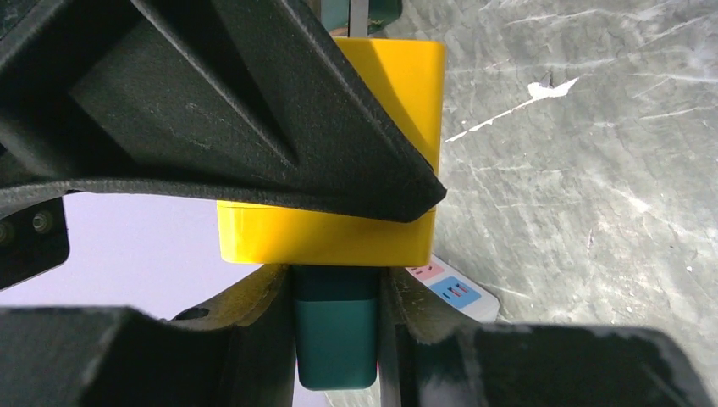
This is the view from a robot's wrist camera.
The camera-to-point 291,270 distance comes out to eleven centimetres.
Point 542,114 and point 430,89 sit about twenty centimetres from each other.
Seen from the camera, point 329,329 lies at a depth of eleven centimetres.
